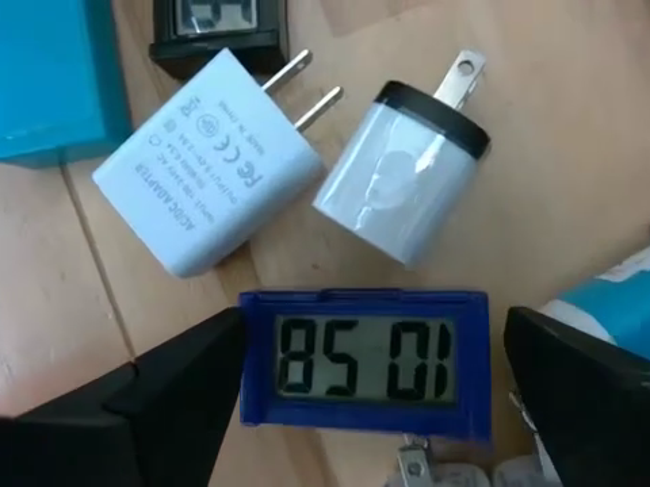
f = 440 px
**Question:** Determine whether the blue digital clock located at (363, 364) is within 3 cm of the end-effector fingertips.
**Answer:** yes

